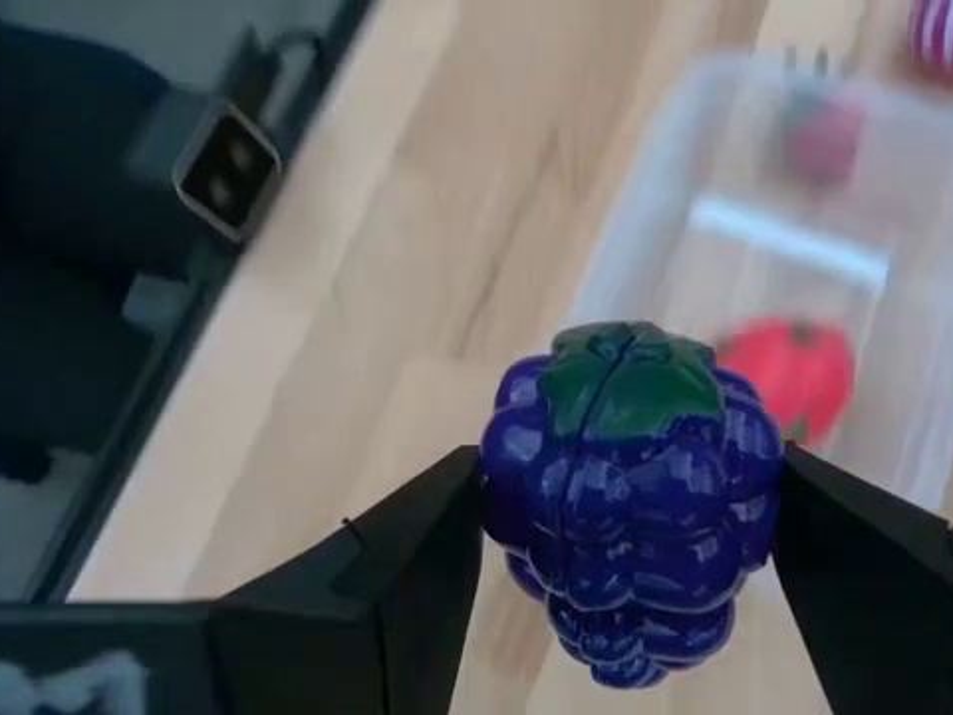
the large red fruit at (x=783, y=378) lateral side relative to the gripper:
right
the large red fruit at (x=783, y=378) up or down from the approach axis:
down
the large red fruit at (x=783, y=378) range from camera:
8.1 inches
